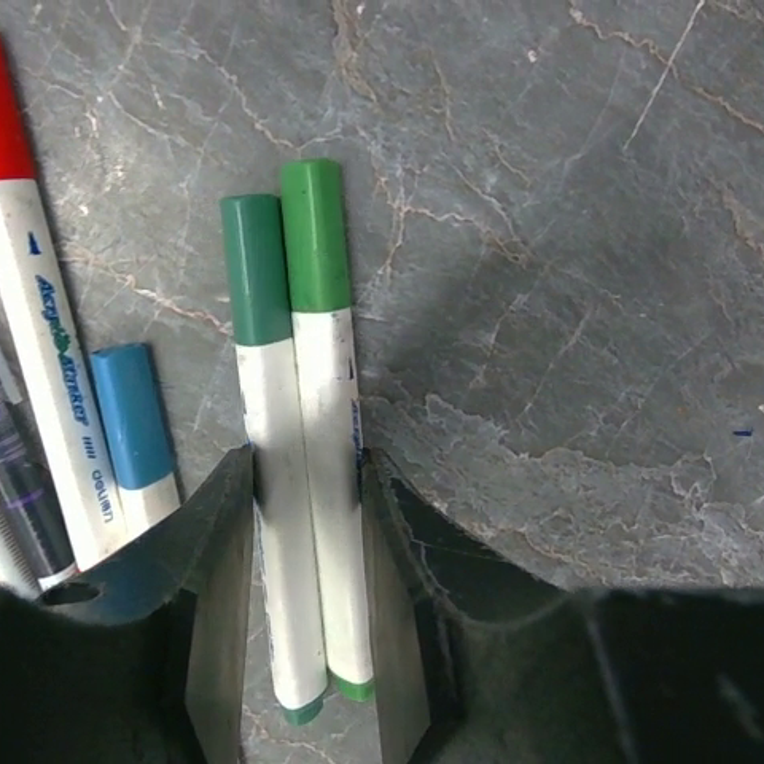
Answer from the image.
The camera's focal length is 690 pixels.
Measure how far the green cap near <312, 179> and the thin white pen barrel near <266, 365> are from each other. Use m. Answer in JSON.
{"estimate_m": 0.038}
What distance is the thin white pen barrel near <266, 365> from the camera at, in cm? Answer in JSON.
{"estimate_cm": 14.1}
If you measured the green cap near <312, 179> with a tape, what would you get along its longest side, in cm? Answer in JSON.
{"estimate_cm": 3.0}
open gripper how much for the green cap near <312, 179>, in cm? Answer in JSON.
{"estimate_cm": 1.2}
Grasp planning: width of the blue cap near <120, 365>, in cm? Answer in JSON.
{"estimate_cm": 1.3}
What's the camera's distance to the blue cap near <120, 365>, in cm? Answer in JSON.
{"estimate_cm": 14.5}
